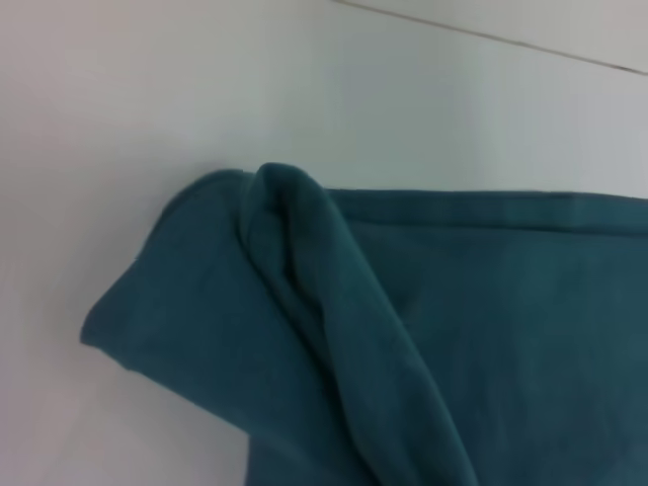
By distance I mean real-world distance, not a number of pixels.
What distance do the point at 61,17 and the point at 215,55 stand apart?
0.244 feet

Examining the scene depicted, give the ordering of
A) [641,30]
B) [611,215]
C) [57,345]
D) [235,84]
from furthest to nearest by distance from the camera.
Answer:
[641,30], [611,215], [235,84], [57,345]

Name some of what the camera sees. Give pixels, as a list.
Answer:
- blue shirt (334, 305)

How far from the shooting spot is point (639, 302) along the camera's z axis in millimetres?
403

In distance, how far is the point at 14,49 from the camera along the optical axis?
0.919 feet

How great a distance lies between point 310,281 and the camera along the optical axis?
296mm

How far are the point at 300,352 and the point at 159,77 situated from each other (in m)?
0.15

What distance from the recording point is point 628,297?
399 mm

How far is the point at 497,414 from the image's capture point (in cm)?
32.8

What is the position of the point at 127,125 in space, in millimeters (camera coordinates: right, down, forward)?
(-90, -58, 294)

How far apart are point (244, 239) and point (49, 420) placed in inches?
4.47

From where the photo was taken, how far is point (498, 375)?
1.101ft

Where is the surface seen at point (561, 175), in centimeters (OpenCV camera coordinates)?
(16.4, -4.9, 41.9)

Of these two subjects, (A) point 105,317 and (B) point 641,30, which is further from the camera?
(B) point 641,30

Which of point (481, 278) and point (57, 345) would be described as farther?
point (481, 278)

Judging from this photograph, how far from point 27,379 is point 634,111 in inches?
17.74

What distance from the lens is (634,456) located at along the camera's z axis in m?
0.36

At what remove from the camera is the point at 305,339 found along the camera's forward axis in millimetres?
296
